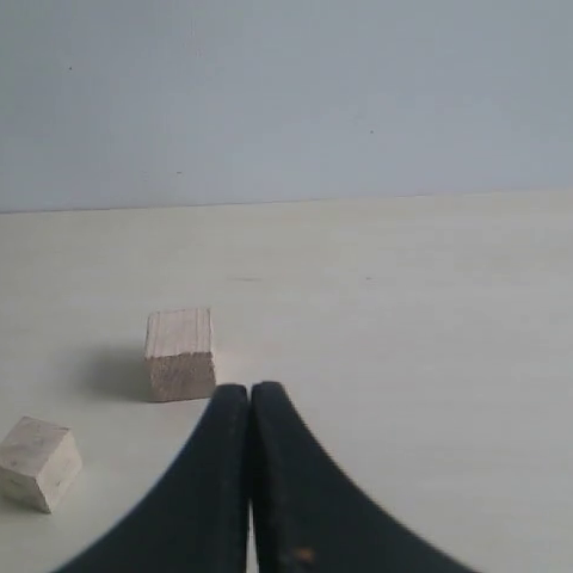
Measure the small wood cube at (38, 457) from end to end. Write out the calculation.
Real size ≈ 5.6 cm
Edge pixels: (11, 498), (60, 426)
Apparent size = √((60 − 11)² + (498 − 426)²) = 87 px
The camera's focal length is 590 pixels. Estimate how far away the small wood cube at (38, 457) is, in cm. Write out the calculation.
Depth = focal length × real size ÷ apparent size = 590 × 5.6 ÷ 87 = 38.0 cm
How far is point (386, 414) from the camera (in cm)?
42.9
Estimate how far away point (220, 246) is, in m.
0.615
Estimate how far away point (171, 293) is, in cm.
56.0
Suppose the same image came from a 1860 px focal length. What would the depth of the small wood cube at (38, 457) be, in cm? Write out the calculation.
Depth = focal length × real size ÷ apparent size = 1860 × 5.6 ÷ 87 = 119.7 cm
